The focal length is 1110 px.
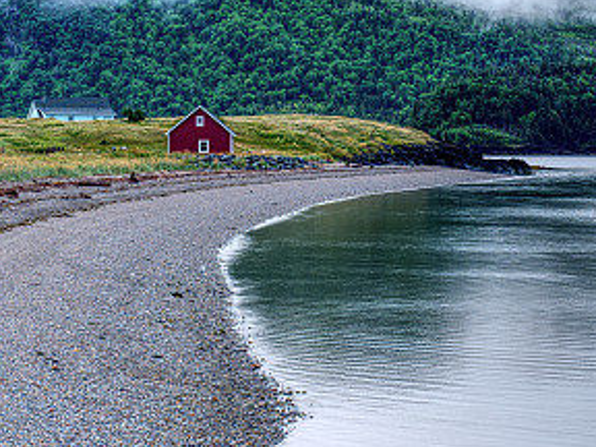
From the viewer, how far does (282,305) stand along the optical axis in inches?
1105

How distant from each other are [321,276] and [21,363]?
56.4ft

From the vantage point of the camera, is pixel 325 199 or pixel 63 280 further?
pixel 325 199

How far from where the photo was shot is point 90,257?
33.7 m

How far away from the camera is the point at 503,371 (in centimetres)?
2058

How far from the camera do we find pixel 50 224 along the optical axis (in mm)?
44007

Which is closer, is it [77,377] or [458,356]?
[77,377]

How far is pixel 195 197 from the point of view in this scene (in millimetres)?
66804

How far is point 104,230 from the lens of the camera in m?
42.7

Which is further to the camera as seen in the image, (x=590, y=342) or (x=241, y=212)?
(x=241, y=212)

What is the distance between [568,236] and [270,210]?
60.2ft

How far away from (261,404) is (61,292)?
10.9 m

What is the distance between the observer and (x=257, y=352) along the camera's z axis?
21.1 m

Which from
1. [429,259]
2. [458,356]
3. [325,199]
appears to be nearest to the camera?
[458,356]

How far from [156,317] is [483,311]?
28.8 feet

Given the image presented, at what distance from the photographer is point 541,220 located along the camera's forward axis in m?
61.7

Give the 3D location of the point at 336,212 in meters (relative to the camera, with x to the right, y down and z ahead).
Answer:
(2.28, -0.69, 65.25)

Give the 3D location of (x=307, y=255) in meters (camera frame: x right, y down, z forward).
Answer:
(0.37, 1.14, 40.54)

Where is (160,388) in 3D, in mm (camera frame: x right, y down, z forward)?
(-2062, 2470, 17274)

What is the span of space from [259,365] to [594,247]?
29.7m

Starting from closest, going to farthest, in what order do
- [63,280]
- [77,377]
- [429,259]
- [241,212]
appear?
[77,377], [63,280], [429,259], [241,212]

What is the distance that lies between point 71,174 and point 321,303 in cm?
4958

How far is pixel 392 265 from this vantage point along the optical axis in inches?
1519
